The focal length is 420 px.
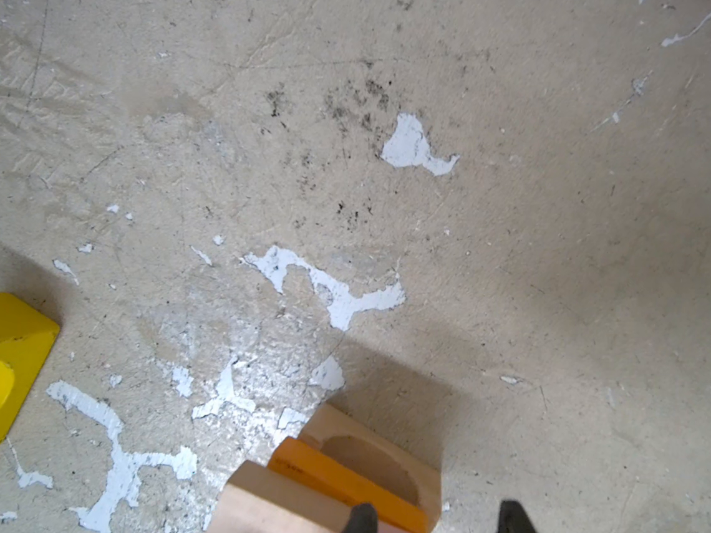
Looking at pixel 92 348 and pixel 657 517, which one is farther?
pixel 92 348

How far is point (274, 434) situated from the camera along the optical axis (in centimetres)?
19.0

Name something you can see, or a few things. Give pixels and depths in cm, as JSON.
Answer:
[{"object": "plain arch block", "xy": [374, 455], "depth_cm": 16.6}, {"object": "orange bar", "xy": [349, 486], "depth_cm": 14.2}]

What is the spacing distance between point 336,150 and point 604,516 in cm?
18.7

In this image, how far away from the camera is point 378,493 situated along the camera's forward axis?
0.143 meters

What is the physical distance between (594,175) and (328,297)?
0.400 feet

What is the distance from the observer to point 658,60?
15.7cm

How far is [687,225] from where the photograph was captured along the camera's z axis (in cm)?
15.5

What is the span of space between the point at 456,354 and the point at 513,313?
0.029 meters

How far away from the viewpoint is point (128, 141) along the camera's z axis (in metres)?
0.201

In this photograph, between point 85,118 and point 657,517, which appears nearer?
point 657,517

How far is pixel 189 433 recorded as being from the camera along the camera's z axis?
0.198 metres

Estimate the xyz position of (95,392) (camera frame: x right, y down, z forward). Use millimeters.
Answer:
(-110, 52, 206)

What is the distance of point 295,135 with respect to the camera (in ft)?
0.613

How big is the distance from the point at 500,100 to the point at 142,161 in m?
0.152

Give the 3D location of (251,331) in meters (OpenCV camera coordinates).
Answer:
(-0.042, 0.027, 0.192)

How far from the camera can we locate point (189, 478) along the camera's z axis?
0.198m
